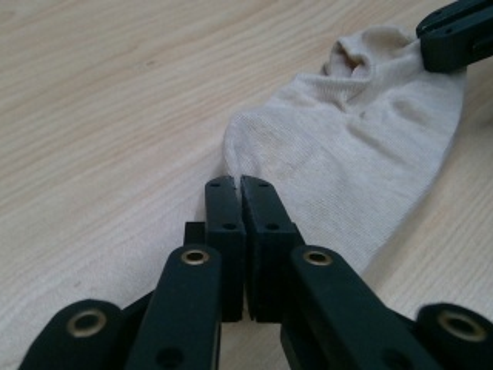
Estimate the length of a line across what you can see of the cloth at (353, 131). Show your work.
Physical size ≈ 8.5 cm
Opposite edges: (292, 81), (426, 191)
Size in pixels = √((426 - 292)² + (191 - 81)²) = 173 px
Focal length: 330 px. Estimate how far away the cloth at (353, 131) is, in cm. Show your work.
Depth = focal length · physical size / size in pixels = 330 · 8.5 / 173 = 16.2 cm
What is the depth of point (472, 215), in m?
0.153
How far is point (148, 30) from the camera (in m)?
0.236
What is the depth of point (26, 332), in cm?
12.1
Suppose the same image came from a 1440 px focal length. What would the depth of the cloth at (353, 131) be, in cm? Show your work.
Depth = focal length · physical size / size in pixels = 1440 · 8.5 / 173 = 70.8 cm
